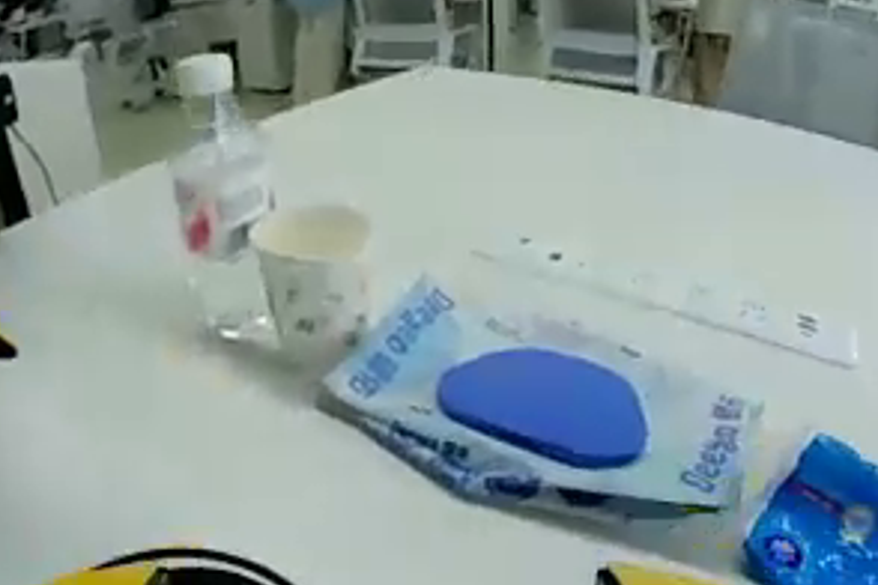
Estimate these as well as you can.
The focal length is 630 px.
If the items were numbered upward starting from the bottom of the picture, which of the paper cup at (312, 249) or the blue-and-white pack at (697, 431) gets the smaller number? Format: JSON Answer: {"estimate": "the blue-and-white pack"}
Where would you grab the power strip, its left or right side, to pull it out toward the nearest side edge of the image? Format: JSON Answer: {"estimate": "right"}
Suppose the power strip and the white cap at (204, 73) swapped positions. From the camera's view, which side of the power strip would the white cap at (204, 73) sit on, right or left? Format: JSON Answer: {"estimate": "right"}
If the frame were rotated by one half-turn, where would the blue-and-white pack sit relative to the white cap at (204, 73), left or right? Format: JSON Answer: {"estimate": "left"}
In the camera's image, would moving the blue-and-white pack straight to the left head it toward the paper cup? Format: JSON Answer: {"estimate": "yes"}
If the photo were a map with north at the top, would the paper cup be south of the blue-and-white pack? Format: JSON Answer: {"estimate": "no"}
